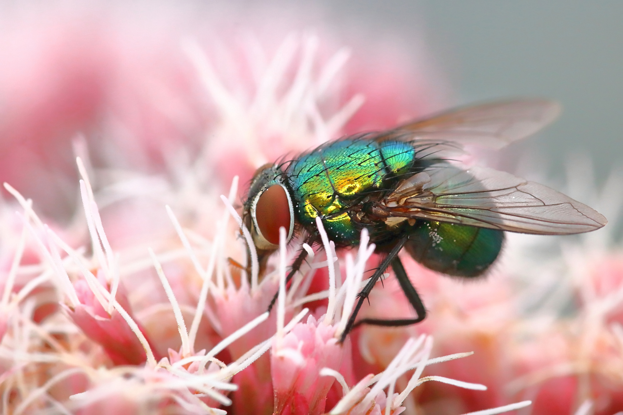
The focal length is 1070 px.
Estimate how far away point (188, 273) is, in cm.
3.7
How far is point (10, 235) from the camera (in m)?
0.04
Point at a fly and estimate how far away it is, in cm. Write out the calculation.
Location: (415, 196)
Endpoints: (244, 214), (600, 214)
Apparent span = 600 − 244 = 356 px
Actual span ≈ 1.1 cm
Distance from the camera = focal length × actual span ÷ apparent span = 1070 × 1.1 ÷ 356 = 3.3 cm
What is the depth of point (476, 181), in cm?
3.4
